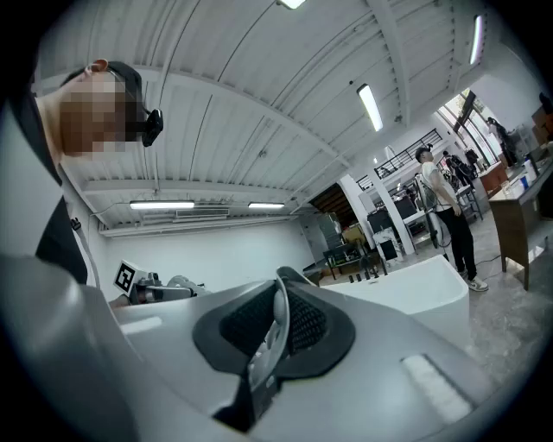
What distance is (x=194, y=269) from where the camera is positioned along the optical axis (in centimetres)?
290.3

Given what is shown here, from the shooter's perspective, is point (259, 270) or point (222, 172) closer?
point (222, 172)

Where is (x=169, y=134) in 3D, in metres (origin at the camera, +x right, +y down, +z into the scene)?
(-1.385, -1.074, 1.186)

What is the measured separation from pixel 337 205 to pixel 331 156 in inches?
82.80

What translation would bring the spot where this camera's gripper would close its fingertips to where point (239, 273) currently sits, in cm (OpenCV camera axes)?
(-114.7, 154.8, 347.0)

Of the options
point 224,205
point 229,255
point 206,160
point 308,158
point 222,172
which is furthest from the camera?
point 229,255

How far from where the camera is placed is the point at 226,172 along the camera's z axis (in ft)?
7.455

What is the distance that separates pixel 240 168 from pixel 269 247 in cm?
288.1

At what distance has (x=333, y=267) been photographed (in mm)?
3487

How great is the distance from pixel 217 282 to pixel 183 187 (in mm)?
2545

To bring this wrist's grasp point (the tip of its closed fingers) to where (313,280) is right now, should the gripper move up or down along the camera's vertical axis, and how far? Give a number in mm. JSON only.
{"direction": "down", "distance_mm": 1065}

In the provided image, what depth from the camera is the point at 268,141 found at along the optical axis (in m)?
1.941

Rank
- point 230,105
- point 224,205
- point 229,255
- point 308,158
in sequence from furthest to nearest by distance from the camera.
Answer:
point 229,255
point 224,205
point 308,158
point 230,105

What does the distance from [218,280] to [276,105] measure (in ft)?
12.986

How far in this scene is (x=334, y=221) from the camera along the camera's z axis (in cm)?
408.4

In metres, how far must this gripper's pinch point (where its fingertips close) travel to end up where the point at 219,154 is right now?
2.257

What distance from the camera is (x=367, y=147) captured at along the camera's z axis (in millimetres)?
2764

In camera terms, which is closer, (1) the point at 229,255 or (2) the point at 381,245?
(2) the point at 381,245

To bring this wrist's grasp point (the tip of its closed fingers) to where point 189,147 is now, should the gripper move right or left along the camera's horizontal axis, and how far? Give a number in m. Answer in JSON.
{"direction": "left", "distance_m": 1.259}

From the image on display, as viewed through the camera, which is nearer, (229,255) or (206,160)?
(206,160)

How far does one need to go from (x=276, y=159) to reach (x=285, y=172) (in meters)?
0.535

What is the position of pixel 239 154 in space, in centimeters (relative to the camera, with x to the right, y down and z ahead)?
(-65.2, -107.6, 198.6)

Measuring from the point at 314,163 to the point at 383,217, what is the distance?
222.7 centimetres

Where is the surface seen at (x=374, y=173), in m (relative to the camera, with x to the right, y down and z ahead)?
(2.463, -1.183, 2.826)

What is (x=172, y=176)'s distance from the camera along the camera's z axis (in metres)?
1.804

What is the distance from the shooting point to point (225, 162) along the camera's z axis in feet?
6.751

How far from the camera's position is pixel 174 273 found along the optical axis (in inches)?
101.24
